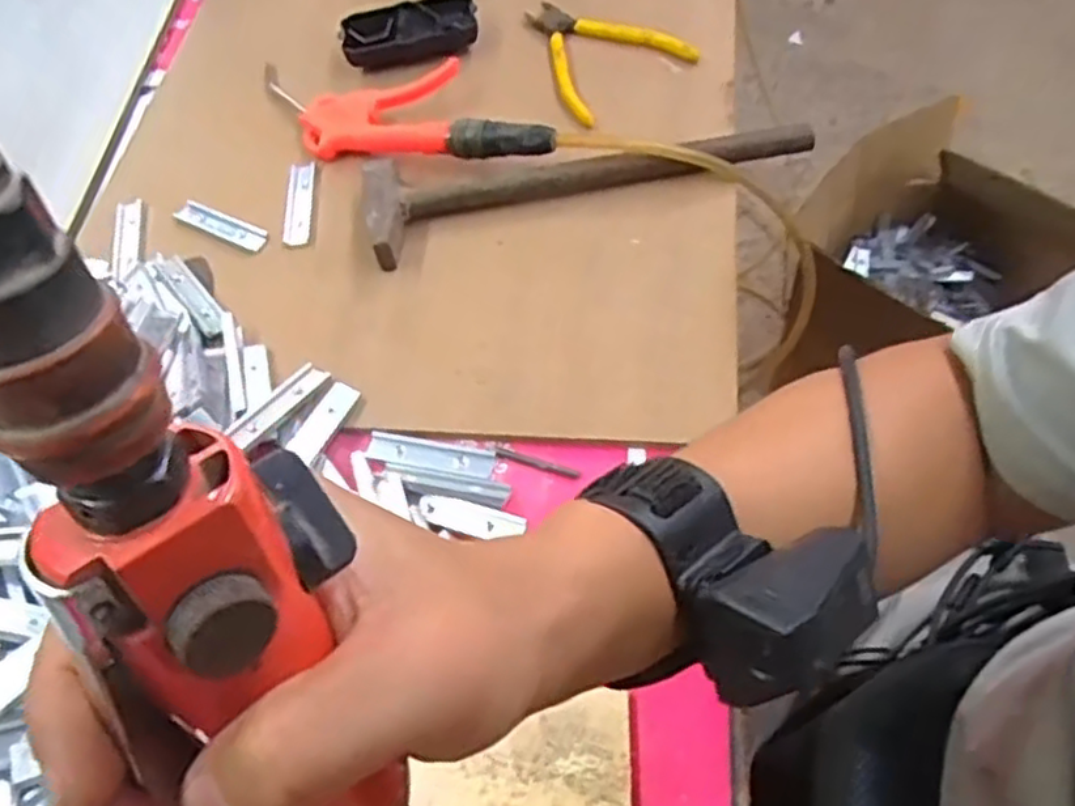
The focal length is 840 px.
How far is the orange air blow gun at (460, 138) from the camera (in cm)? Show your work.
Edge pixels: (302, 136), (557, 132)
Actual size across the view ≈ 19.3 cm
Apparent size = sqrt((557 - 302)^2 + (136 - 132)^2) = 255 px
Distance = focal length * actual size / apparent size = 840 * 19.3 / 255 = 63.6 cm
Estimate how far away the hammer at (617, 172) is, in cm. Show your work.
Edge pixels: (361, 189), (812, 149)
Actual size across the view ≈ 32.3 cm
Apparent size = sqrt((812 - 361)^2 + (189 - 149)^2) = 453 px
Distance = focal length * actual size / apparent size = 840 * 32.3 / 453 = 59.9 cm
